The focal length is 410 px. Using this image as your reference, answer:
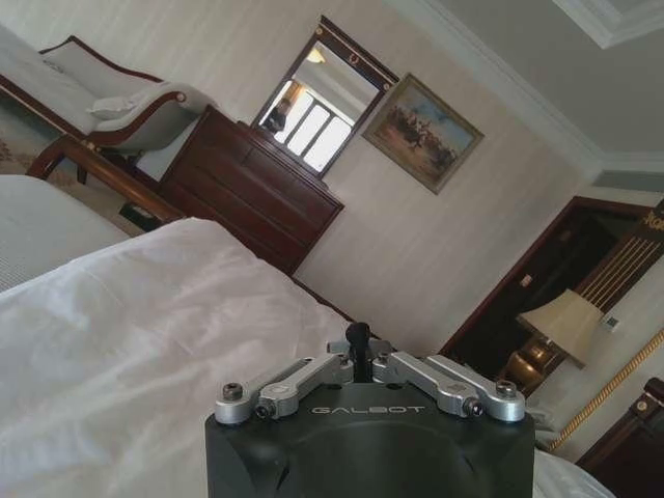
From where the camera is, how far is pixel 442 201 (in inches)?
134.24

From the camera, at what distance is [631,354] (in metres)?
2.121

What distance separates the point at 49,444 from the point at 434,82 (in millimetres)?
3349

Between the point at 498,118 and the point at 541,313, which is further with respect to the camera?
the point at 498,118

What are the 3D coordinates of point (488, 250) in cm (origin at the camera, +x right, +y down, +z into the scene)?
(133.4, -3.6, 352.6)

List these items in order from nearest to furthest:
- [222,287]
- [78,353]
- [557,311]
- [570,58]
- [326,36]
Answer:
[78,353] → [222,287] → [557,311] → [570,58] → [326,36]

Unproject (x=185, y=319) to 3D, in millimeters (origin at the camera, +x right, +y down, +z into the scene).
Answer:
(-300, 130, 827)

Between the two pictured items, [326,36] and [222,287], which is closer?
[222,287]

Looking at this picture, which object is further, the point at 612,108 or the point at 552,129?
the point at 552,129

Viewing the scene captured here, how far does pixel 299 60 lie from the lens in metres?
3.062

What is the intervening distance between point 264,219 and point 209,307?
205.6 centimetres

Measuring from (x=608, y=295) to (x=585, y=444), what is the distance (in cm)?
94.3

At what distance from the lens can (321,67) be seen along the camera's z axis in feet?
10.172

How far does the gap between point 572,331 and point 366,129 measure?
203.0 centimetres

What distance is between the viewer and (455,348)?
3.560m

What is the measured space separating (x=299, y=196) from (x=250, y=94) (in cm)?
93.3

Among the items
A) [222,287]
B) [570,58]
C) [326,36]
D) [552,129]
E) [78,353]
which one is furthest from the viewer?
[552,129]

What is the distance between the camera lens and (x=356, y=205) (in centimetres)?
338.1

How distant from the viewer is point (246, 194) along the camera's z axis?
2.892 meters

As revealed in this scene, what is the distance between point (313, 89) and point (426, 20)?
100.1cm

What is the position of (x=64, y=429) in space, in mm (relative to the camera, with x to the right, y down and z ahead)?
(-301, 195, 455)

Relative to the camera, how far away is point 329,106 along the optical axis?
3.176 metres

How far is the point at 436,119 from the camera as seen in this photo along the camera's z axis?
325.3cm
